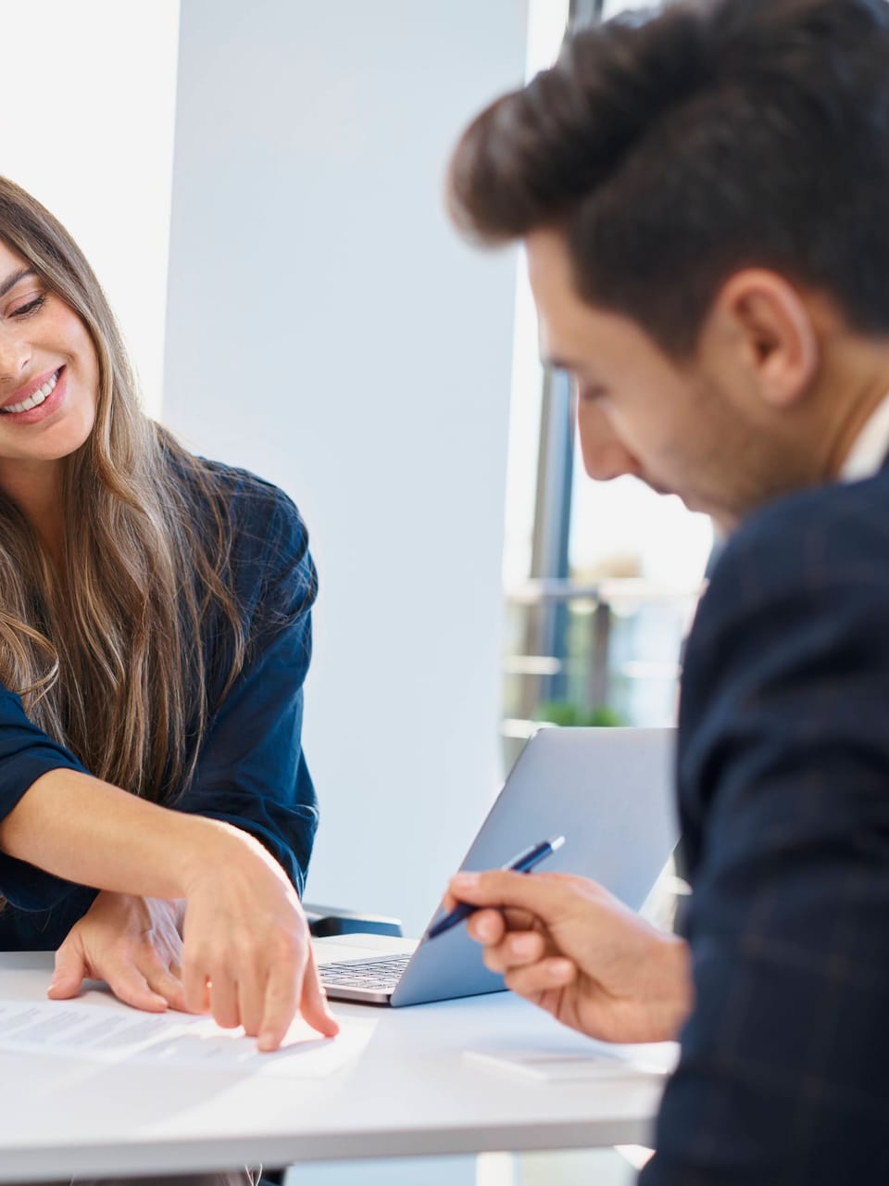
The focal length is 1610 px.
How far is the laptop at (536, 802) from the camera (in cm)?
125.8
